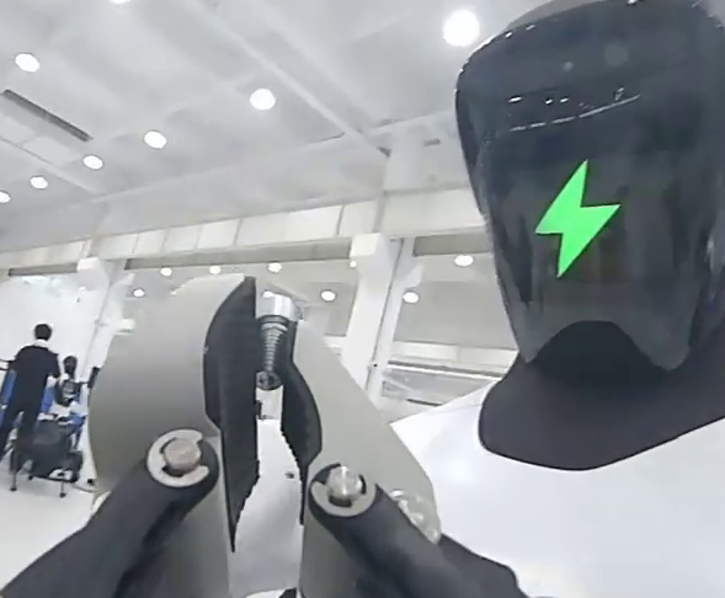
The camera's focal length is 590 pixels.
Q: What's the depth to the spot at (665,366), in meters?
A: 0.371 meters
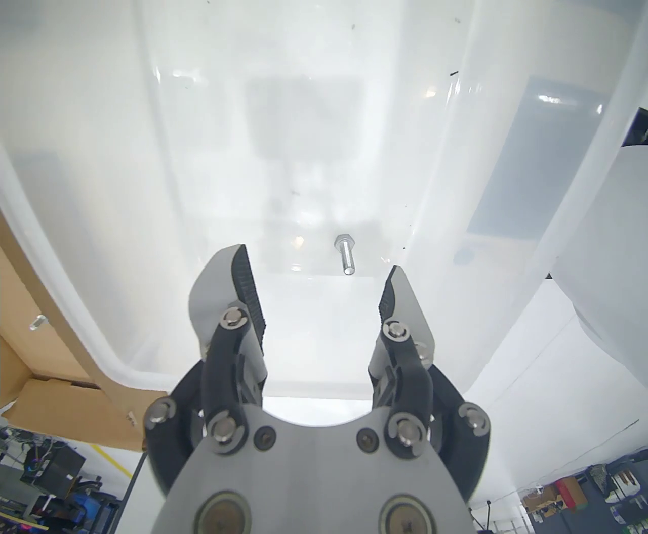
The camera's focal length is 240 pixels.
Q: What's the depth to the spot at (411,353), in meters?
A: 0.081 meters
